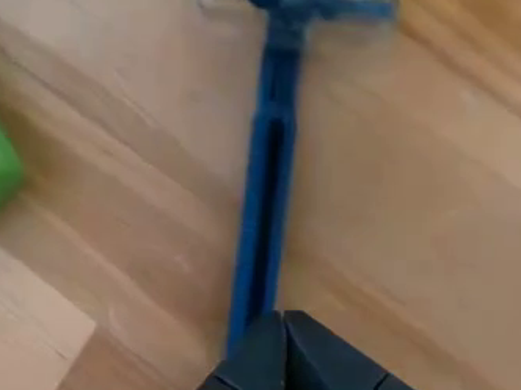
Before approaching the blue razor located at (x=262, y=227), how far must I move horizontally and vertically to be lined up in mm?
Answer: Left: 6 millimetres, up: 19 millimetres.
What's the along-axis gap between the gripper tips and the blue razor located at (x=262, y=227) in mm?
Answer: 11 millimetres.
